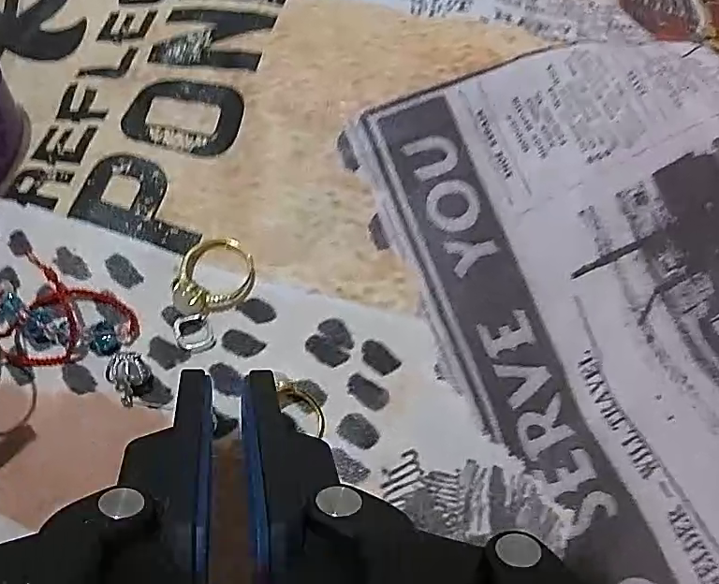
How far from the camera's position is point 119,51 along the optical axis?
0.600ft

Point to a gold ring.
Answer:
(302, 399)

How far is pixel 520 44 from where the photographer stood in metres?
0.183

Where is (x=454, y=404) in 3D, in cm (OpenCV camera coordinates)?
(2.5, 2.8, 14.5)

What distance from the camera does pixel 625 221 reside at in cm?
16.7

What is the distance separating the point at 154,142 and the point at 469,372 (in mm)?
117

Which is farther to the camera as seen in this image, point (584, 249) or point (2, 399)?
point (584, 249)

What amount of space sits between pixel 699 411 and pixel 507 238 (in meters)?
0.075

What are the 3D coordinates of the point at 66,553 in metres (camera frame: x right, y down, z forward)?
(-0.036, 0.036, 0.064)

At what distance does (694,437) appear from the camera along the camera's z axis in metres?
0.129

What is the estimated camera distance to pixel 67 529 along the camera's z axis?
6.8 cm

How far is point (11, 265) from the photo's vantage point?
14.7cm

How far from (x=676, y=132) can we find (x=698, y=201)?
0.026 m

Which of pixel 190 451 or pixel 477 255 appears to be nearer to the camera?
pixel 190 451

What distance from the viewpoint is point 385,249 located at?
0.534 ft

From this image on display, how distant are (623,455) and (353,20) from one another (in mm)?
159

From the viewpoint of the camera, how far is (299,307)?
0.509 feet

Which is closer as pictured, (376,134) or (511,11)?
(376,134)
